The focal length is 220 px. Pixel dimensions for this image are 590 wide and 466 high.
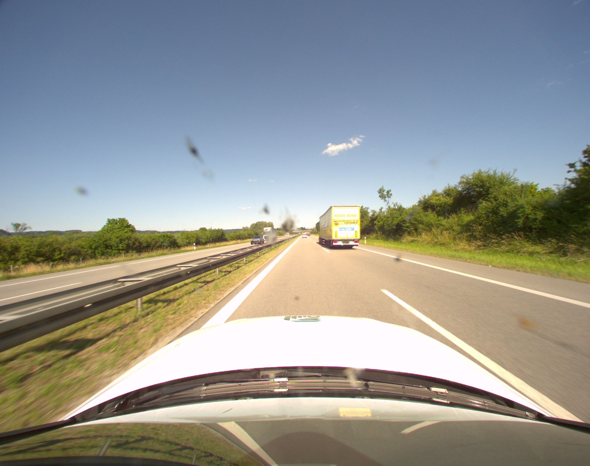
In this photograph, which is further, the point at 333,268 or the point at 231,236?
the point at 231,236

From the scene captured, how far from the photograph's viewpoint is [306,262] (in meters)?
11.8

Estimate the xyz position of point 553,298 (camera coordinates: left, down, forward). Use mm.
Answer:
(-5615, 1462, 4875)

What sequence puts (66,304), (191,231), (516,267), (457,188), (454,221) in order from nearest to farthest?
(66,304) < (516,267) < (454,221) < (457,188) < (191,231)

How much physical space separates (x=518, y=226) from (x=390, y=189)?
21.2m

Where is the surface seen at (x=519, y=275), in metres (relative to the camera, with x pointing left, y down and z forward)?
(-7.49, 1.48, 7.51)

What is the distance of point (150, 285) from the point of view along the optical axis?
4.34 metres

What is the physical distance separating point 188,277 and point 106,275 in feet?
25.8

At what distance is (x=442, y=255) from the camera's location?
14.0 metres

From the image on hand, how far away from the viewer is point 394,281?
689cm

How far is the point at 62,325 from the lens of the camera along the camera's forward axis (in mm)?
2628

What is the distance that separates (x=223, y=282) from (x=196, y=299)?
62.4 inches

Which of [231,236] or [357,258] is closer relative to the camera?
[357,258]

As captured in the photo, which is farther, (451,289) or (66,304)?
(451,289)

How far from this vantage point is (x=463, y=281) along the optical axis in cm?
661

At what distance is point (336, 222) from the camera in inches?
747

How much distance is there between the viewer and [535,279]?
22.5 feet

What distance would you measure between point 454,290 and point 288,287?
14.2ft

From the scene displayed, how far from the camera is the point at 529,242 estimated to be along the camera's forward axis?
11.8 meters

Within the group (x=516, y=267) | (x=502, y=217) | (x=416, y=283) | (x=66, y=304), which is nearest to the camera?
(x=66, y=304)

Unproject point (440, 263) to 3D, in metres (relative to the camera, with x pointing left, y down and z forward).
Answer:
(-6.81, 1.51, 10.61)

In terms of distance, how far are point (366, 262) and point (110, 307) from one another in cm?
1015

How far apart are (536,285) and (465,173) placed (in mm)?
19074
